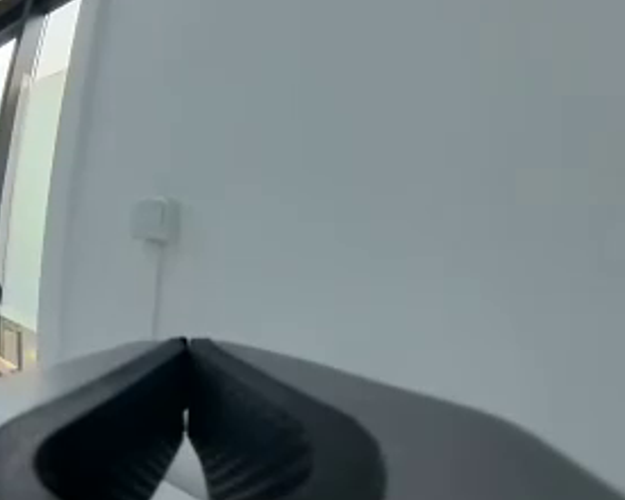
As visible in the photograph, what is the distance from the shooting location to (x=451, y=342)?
1.753 feet

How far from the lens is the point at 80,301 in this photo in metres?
0.689

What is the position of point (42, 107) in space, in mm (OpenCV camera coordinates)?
(-1266, -651, 1174)

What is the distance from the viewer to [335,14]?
22.01 inches

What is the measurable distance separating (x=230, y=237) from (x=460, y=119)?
0.432m

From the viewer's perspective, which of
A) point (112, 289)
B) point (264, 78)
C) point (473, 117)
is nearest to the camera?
point (473, 117)

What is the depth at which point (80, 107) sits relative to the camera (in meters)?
0.677

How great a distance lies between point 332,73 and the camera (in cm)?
56.7

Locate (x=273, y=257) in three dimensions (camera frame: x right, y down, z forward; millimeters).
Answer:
(-65, 15, 599)

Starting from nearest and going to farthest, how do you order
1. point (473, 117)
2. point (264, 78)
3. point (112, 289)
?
point (473, 117) < point (264, 78) < point (112, 289)

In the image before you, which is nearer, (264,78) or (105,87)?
(264,78)

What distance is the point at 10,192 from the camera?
1.181m

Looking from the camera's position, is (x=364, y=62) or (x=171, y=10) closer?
(x=364, y=62)

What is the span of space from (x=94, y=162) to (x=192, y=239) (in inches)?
13.58

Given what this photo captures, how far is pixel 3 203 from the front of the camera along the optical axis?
3.793 ft

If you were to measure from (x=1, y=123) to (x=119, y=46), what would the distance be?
3.848 ft

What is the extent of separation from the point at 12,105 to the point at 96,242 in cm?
132.8

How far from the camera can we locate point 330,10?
561mm

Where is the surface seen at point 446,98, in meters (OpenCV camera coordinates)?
(0.226, -0.226, 0.528)

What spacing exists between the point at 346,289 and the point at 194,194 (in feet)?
1.081

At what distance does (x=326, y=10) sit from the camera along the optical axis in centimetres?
56.3

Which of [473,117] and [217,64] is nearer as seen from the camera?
[473,117]

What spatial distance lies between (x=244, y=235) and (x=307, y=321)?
0.184m
